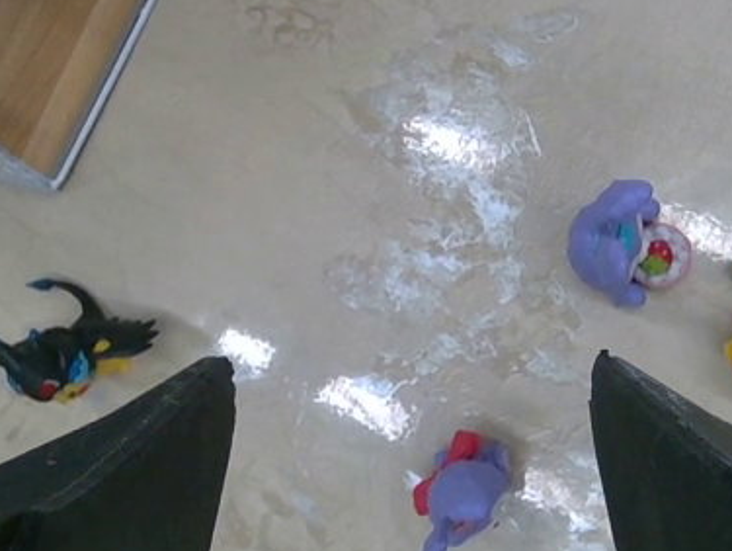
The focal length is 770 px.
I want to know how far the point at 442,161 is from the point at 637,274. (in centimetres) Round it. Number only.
11
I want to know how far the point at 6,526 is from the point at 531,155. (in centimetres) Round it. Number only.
31
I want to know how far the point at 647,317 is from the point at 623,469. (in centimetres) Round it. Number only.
22
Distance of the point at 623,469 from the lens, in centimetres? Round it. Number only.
12
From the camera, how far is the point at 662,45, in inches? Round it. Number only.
13
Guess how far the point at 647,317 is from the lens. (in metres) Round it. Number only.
0.33
